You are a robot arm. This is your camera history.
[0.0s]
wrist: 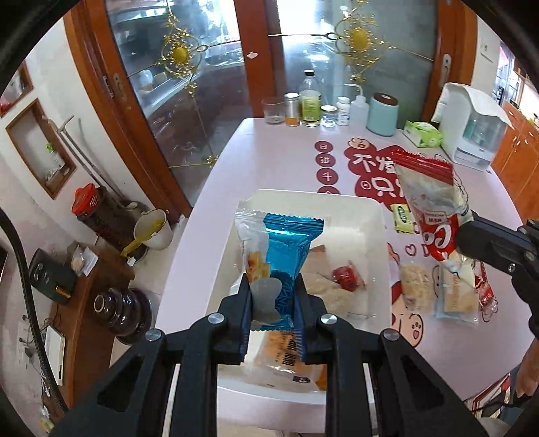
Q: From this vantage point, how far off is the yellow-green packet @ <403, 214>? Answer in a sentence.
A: Looking through the camera, the yellow-green packet @ <403, 214> is about 14.8 inches away.
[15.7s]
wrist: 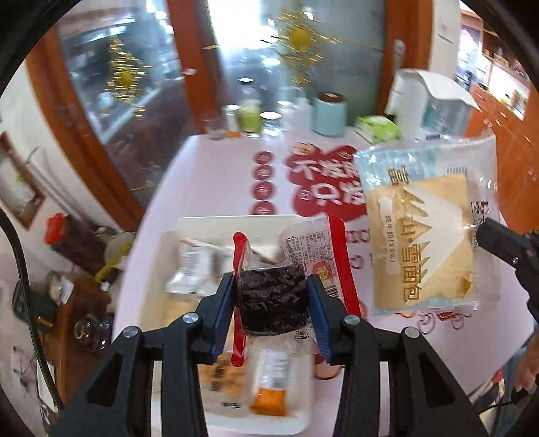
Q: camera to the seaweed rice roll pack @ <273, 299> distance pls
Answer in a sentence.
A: In this image, the depth of the seaweed rice roll pack @ <273, 299> is roughly 4.1 inches.
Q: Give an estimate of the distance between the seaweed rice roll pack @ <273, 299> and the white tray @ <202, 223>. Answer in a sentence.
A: The white tray @ <202, 223> lies at a distance from the seaweed rice roll pack @ <273, 299> of about 10.7 inches.
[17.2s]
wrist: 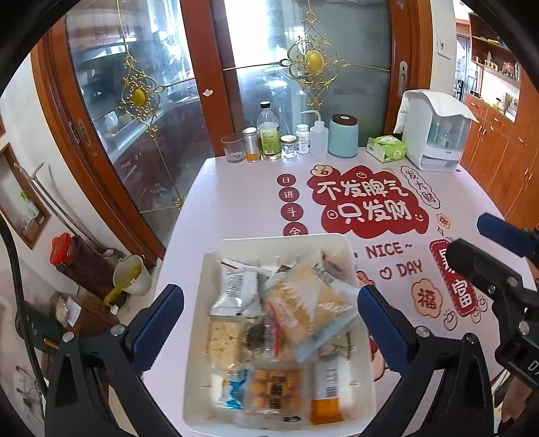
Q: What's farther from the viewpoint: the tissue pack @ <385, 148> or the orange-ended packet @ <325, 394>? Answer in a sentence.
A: Depth comparison of the tissue pack @ <385, 148> and the orange-ended packet @ <325, 394>: the farther is the tissue pack.
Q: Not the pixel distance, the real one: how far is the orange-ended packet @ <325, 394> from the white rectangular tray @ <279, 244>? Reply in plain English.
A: Straight-line distance, the orange-ended packet @ <325, 394> to the white rectangular tray @ <279, 244>: 10.2 inches.
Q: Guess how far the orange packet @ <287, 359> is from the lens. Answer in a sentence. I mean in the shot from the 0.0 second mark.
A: Measured from the camera, the orange packet @ <287, 359> is 9.0 inches away.
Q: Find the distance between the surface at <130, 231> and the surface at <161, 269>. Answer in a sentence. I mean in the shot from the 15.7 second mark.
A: The actual distance between the surface at <130, 231> and the surface at <161, 269> is close to 45.0 inches.
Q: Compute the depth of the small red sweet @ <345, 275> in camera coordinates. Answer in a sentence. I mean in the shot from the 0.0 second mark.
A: The small red sweet @ <345, 275> appears at a camera distance of 11.9 inches.
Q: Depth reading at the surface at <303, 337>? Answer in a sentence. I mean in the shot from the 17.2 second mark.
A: Seen from the camera, the surface at <303, 337> lies at a depth of 9.5 inches.
